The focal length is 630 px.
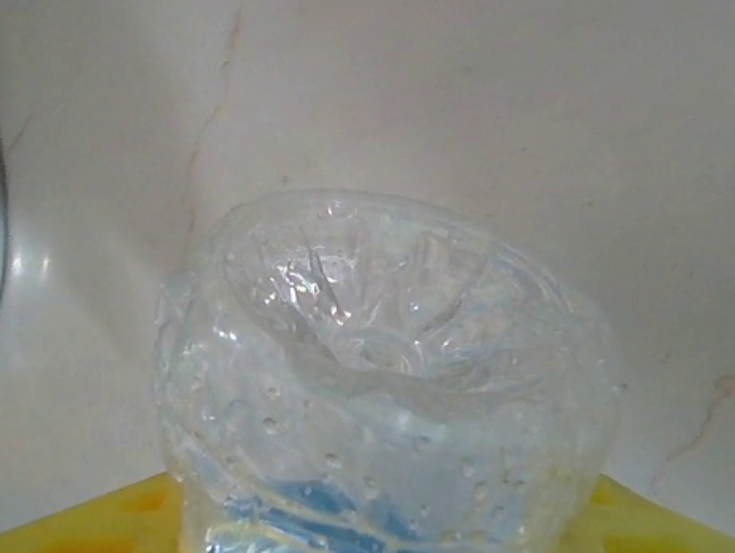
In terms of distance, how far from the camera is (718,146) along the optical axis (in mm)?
126

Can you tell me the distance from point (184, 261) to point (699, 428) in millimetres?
161

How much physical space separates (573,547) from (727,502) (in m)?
0.083

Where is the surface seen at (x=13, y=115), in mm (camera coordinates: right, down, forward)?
(-154, -70, 267)

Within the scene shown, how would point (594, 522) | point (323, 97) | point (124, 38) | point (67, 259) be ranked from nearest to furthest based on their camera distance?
point (594, 522), point (323, 97), point (124, 38), point (67, 259)

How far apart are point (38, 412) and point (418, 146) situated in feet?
0.734

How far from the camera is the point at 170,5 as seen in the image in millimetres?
207

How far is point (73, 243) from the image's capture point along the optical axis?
251mm

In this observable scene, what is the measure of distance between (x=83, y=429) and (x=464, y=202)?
0.198 metres

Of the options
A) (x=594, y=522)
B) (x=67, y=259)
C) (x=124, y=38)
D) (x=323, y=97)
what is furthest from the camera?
(x=67, y=259)

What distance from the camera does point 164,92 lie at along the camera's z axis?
8.38 inches

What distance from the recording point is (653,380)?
137mm

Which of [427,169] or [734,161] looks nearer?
[734,161]

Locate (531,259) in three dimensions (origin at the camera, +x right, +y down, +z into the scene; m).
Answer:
(0.038, -0.004, 0.146)

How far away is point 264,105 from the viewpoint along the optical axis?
18.9 centimetres

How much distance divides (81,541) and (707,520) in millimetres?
125

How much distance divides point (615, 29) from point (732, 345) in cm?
7.1

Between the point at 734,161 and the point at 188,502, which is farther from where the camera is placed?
the point at 734,161

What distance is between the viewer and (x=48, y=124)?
0.832 feet

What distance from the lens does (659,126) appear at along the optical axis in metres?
0.131

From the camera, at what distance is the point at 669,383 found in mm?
135

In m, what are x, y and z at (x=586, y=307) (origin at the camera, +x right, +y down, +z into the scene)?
(0.049, 0.007, 0.141)
